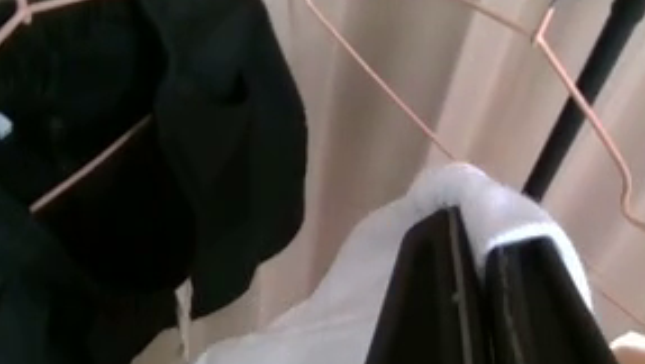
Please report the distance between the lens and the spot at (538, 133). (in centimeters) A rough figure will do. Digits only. 97
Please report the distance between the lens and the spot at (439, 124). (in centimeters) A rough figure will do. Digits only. 92
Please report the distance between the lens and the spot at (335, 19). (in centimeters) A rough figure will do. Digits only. 79
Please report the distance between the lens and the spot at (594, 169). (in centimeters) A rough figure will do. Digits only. 105
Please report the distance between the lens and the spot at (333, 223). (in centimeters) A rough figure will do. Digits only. 107
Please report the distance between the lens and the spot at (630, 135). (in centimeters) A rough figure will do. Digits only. 100
